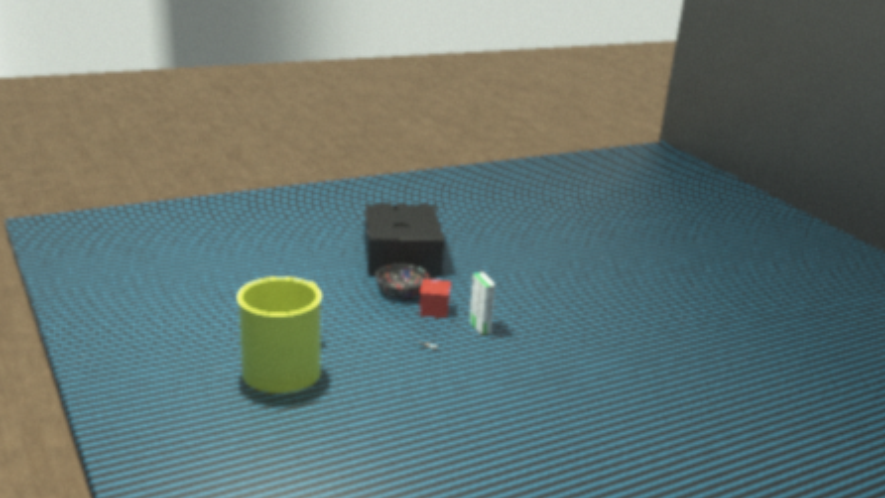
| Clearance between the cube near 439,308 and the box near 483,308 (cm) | 2.7 |
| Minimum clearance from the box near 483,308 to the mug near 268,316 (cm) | 17.3 |
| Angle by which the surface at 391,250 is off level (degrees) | 90 |
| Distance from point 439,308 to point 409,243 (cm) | 11.1 |
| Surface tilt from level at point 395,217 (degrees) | 2 |
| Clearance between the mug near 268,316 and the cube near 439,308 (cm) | 12.5 |
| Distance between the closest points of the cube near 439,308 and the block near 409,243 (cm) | 6.6 |
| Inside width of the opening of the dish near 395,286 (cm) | 5.8 |
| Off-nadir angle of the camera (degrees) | 65 |
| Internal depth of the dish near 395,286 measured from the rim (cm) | 1.7 |
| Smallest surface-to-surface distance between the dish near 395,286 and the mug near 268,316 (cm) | 11.7 |
